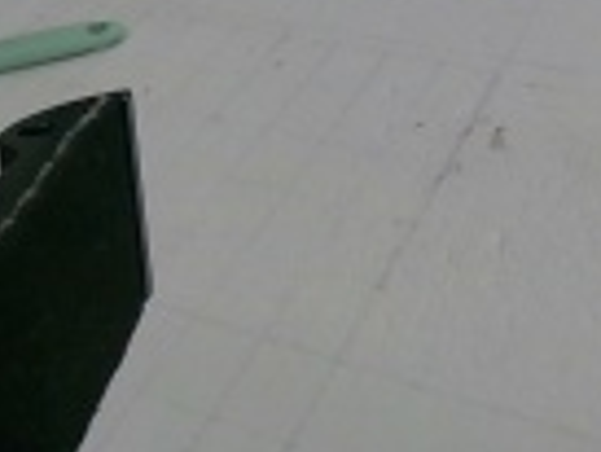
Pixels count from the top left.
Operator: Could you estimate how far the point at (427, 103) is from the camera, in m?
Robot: 0.294 meters
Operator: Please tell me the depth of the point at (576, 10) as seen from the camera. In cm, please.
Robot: 31.8 centimeters
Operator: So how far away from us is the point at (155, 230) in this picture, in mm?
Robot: 272 millimeters
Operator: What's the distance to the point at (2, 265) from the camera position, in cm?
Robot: 7.6 centimeters
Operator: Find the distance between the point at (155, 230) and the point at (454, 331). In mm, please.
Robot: 90 millimeters
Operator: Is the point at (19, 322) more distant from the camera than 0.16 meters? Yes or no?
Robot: No
